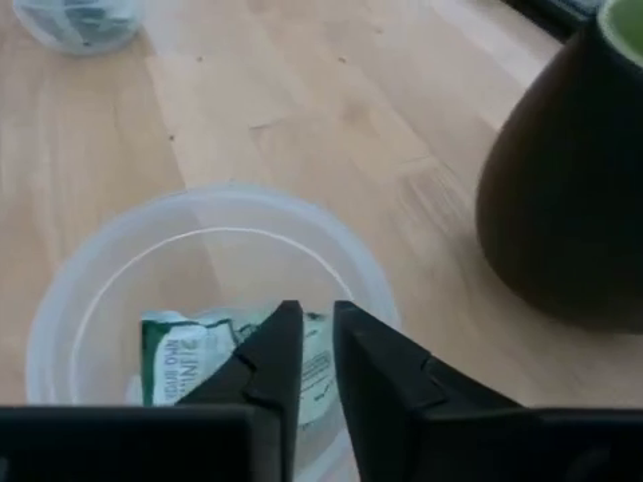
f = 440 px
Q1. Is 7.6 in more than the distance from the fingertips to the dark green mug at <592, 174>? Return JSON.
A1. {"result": true}

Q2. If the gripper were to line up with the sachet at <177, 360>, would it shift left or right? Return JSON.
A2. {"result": "left"}

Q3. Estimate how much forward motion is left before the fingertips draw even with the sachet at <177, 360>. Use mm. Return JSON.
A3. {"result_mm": 35}

